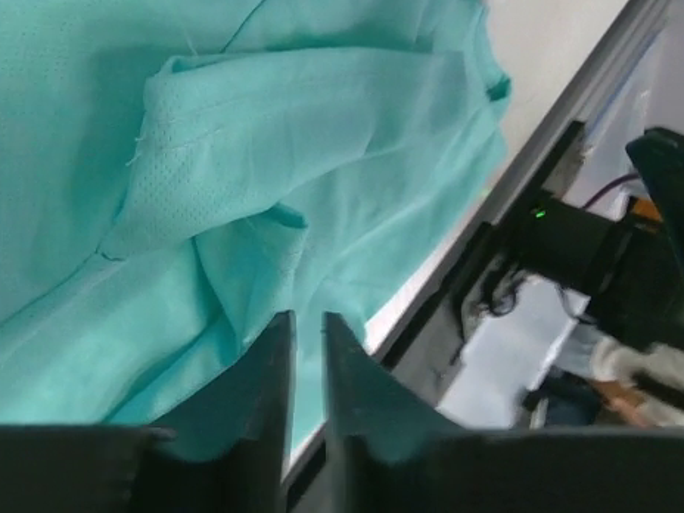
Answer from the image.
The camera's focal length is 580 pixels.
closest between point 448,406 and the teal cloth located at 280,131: The teal cloth located at 280,131
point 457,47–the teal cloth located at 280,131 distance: 11.5 centimeters
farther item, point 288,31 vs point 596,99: Point 596,99
